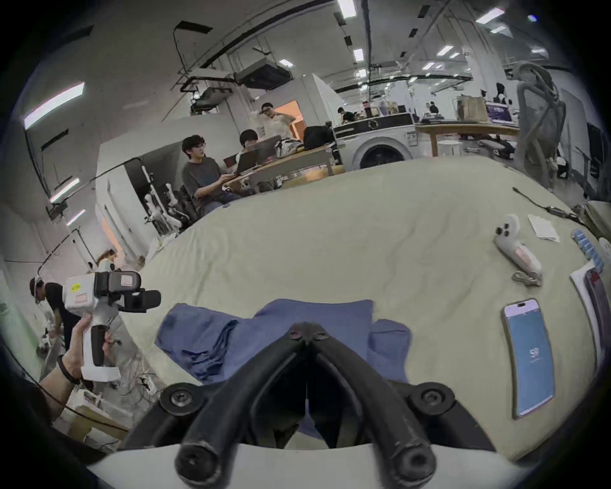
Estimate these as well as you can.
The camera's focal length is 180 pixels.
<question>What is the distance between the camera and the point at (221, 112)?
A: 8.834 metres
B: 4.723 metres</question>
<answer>B</answer>
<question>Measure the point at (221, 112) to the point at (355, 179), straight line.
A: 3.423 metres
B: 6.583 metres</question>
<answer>B</answer>
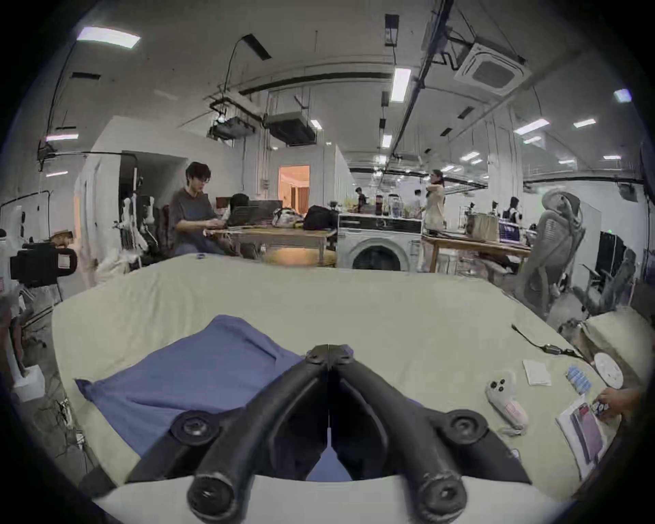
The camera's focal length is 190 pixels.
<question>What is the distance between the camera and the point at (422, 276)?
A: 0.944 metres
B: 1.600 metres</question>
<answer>A</answer>
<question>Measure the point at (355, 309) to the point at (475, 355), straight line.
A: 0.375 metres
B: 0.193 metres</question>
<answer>A</answer>
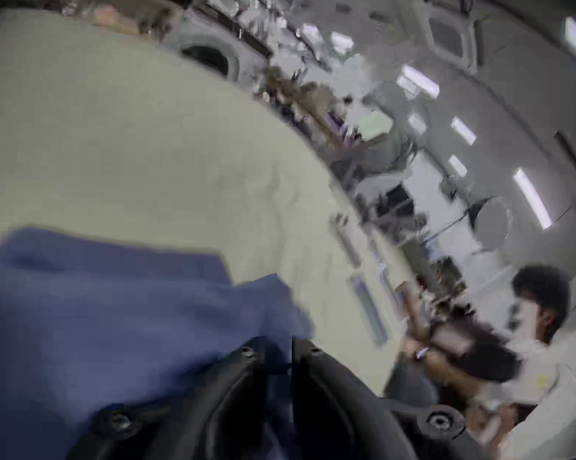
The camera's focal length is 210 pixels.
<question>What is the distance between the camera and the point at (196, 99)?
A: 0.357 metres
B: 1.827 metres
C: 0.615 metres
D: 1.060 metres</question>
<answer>A</answer>
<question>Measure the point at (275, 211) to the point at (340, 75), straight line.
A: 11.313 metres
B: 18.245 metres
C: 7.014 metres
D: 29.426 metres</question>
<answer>C</answer>
